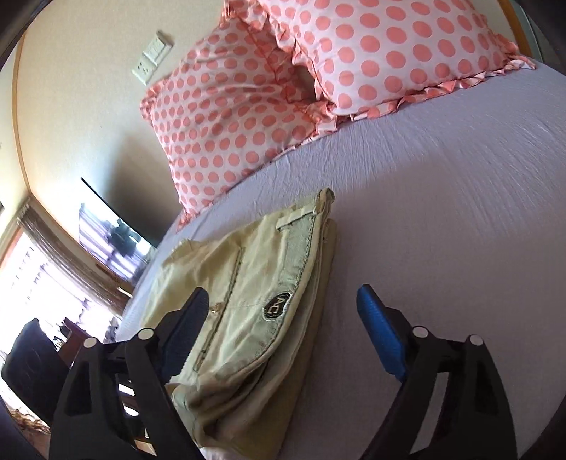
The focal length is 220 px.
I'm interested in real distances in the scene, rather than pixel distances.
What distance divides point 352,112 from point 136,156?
0.858 metres

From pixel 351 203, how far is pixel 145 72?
0.725 m

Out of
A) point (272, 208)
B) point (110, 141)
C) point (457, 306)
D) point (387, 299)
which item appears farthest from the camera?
point (110, 141)

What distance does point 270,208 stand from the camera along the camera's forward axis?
299 mm

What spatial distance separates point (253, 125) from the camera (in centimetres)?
40.5

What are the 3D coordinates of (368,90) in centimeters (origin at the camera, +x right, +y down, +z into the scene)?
(12.9, -21.0, 26.0)

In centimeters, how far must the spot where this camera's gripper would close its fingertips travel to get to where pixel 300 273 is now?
2.9

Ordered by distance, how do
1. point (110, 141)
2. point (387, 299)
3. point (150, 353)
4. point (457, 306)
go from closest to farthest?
point (150, 353) < point (457, 306) < point (387, 299) < point (110, 141)

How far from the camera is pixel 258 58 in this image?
0.364 meters

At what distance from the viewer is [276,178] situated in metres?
0.364

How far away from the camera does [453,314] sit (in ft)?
0.279

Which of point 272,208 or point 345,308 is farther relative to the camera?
point 272,208

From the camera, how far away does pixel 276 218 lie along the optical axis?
0.223 metres

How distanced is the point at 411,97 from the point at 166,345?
1.256ft

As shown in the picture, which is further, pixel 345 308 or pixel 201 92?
pixel 201 92

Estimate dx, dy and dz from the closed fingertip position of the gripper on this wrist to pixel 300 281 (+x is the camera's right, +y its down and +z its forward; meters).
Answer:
(0.011, -0.001, 0.020)

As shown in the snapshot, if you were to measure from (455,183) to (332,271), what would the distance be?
0.127m

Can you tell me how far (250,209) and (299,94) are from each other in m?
0.306

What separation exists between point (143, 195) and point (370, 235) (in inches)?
42.36

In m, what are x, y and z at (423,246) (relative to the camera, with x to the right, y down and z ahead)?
(0.096, 0.011, 0.125)

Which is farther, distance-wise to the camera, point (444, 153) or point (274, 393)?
point (444, 153)

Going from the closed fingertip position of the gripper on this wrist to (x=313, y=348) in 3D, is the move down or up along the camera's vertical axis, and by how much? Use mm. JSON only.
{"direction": "down", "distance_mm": 43}

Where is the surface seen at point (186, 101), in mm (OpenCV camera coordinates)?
(-237, -320, 431)

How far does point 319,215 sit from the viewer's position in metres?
0.176

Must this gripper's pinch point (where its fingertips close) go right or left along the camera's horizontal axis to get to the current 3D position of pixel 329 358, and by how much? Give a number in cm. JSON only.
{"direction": "right", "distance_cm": 2.9}

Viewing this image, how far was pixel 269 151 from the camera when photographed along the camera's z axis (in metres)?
0.406

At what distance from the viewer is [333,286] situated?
0.156 metres
